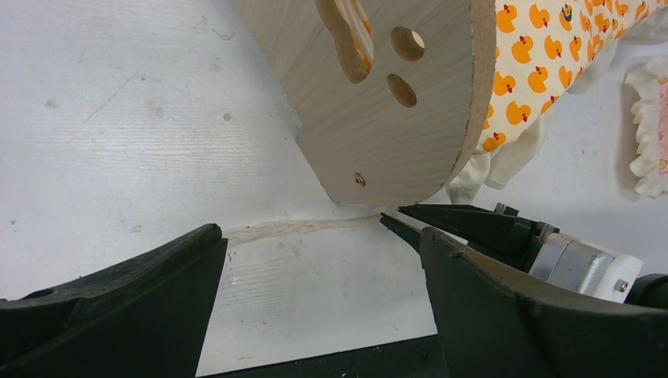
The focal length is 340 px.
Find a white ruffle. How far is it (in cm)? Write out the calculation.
Location: (643, 78)
Edge pixels: (646, 64), (646, 194)
Size in the image = 194 - 64 = 130 px
Physical size ≈ 18.5 cm
Distance = focal length * physical size / size in the image = 340 * 18.5 / 130 = 48.4 cm
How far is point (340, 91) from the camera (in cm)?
20.4
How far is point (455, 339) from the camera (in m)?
0.105
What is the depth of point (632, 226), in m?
0.507
